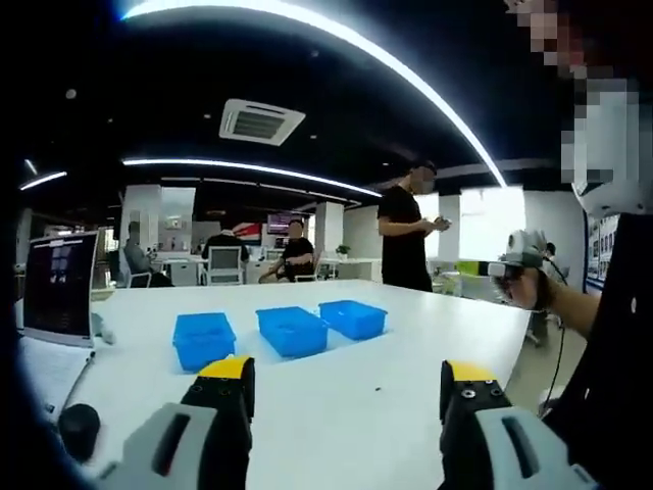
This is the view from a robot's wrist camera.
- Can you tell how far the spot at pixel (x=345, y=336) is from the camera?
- Approx. 0.509 m.
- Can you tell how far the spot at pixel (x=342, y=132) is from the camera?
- Approx. 2.571 m.
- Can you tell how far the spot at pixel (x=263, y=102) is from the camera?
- Approx. 1.745 m.
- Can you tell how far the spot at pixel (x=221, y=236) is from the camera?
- Approx. 2.413 m.
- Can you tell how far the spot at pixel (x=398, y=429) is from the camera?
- Approx. 0.197 m.
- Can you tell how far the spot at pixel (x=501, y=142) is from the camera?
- Approx. 2.171 m.
